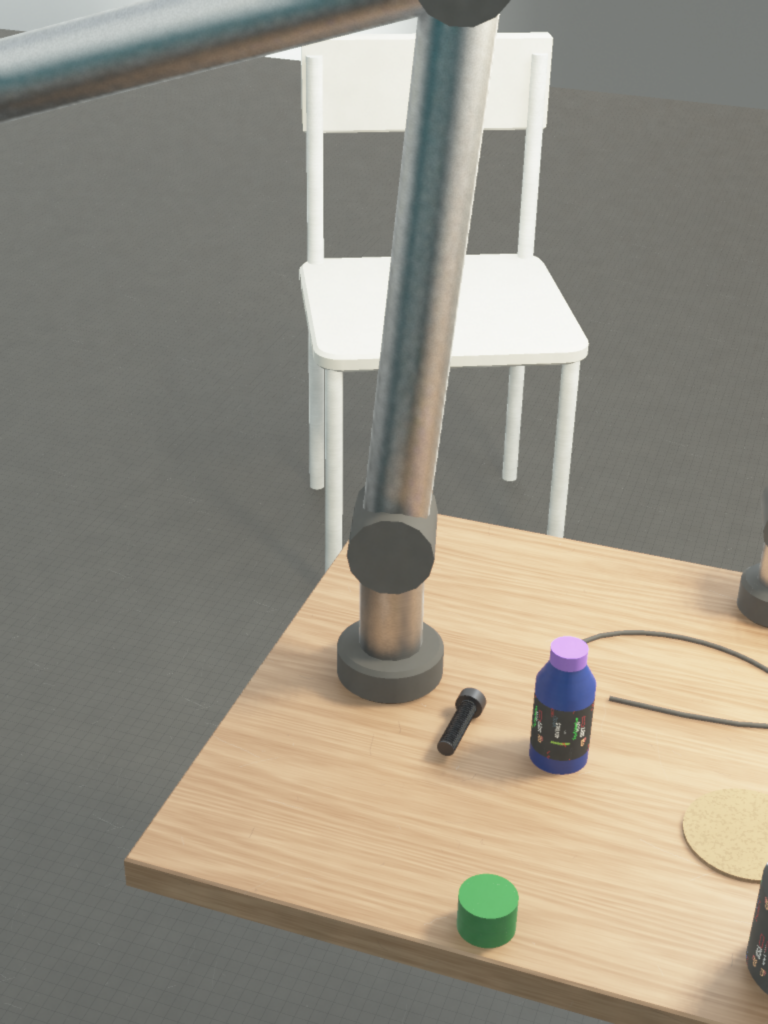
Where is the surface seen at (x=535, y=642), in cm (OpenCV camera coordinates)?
(14.2, 12.2, 134.8)

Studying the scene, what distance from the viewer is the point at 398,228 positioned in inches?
42.25

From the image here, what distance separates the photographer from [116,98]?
515.0 cm

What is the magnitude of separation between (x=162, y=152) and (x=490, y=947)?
395.1 centimetres

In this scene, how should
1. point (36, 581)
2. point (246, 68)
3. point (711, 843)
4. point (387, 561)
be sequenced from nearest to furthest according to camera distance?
1. point (711, 843)
2. point (387, 561)
3. point (36, 581)
4. point (246, 68)

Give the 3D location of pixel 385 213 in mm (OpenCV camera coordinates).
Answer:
(4, -861, 4156)

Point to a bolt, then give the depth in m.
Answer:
(461, 719), 1.219 m

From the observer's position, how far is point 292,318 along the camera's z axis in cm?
349.6

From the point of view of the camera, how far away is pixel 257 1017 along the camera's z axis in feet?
5.63

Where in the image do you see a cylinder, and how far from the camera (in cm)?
(487, 910), 102.0 cm

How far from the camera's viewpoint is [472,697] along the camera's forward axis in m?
1.24

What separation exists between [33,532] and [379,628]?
1532mm

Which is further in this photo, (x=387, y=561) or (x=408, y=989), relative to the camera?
(x=408, y=989)

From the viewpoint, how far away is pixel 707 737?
1234 mm

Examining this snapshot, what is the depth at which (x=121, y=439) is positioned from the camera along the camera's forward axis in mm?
2951

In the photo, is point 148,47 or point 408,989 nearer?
point 148,47

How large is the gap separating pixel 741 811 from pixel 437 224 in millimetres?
521

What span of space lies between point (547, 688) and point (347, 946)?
25.6cm

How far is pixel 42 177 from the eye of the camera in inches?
172.40
